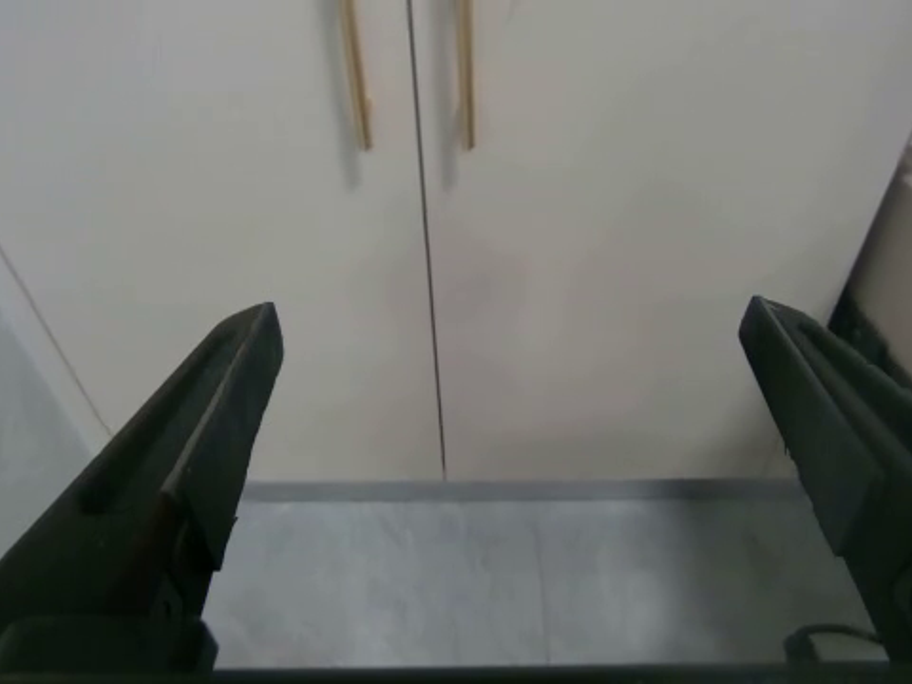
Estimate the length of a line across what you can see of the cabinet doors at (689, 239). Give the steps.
Actual span ≈ 40.1 cm
Opposite edges: (434, 239), (861, 239)
Apparent span = 861 - 434 = 427 px
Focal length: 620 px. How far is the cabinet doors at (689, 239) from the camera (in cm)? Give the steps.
Distance = focal length × actual span / apparent span = 620 × 40.1 / 427 = 58.2 cm
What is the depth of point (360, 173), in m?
0.534
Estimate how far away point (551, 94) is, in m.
0.492
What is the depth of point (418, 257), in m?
0.587
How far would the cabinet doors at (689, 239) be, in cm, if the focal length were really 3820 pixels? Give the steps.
Distance = focal length × actual span / apparent span = 3820 × 40.1 / 427 = 358.7 cm
